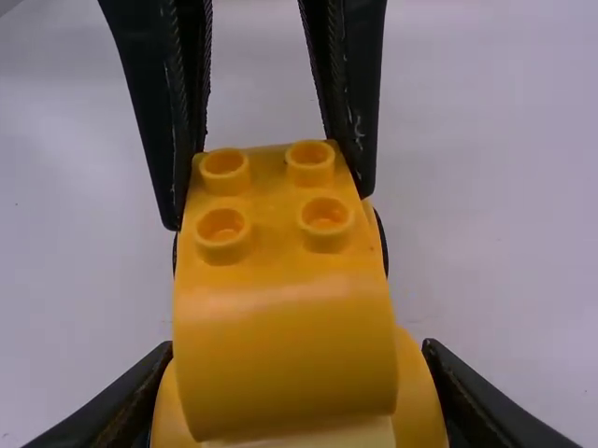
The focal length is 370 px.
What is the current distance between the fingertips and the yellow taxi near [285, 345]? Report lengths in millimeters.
42 mm
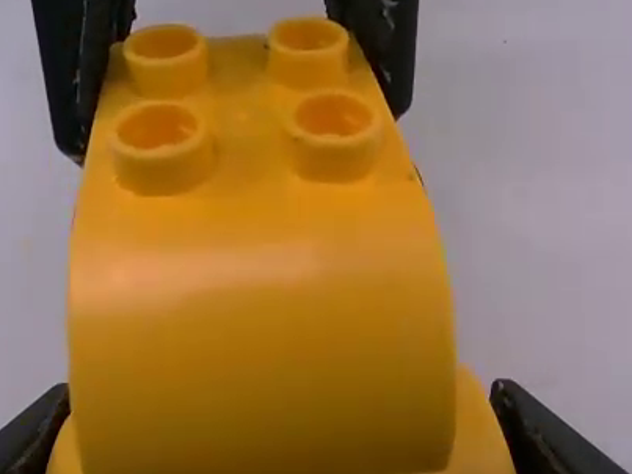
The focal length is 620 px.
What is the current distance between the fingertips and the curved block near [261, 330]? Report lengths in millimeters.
48 mm
